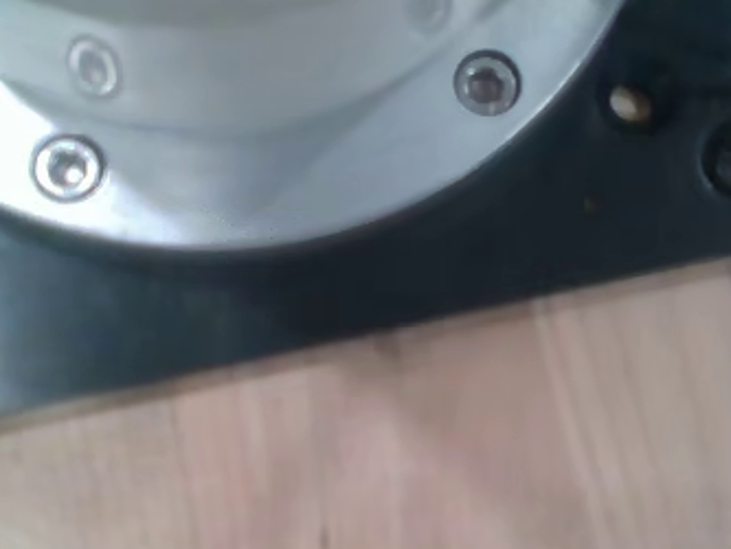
Q: what is distance between the black mounting plate located at column 402, row 271 and the spot at column 657, row 157
In cm, please. A rough figure will do. Write numbers in words.
A: four centimetres
Q: is the spot at column 418, row 69 nearer to camera compared to the black mounting plate located at column 402, row 271
True or false?
A: true
Q: Tell me how far into the scene the spot at column 260, row 229 sits, measured from the camera. In cm, please. A rough figure will do. Write numbers in words.
A: sixteen centimetres
Q: Given the spot at column 113, row 517 and the spot at column 205, row 93, return the one farther from the camera.
A: the spot at column 113, row 517
Q: How far does the spot at column 595, row 71 lie from the point of view of this shot in cm? A rough figure will do. Write numbers in words.
A: seventeen centimetres
Q: Kindly provide the distance between the spot at column 418, row 69 and the spot at column 367, row 438. In cm, please. A rough figure will do. Write numbers in words.
A: seven centimetres
Q: what depth is the spot at column 367, row 438 at
In cm, please. A rough figure will do. Write numbers in words.
A: eighteen centimetres
Q: How far from the camera would you say the spot at column 657, row 157 is in cm? A rough figure will do. Write numbers in words.
A: nineteen centimetres
